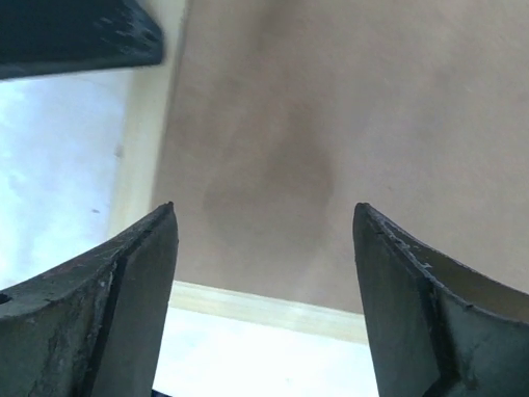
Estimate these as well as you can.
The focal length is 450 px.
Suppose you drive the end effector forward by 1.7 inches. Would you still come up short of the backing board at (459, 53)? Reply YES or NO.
YES
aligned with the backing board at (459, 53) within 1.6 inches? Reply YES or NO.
NO
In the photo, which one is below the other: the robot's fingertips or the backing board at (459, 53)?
the robot's fingertips
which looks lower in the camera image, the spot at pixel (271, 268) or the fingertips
the spot at pixel (271, 268)
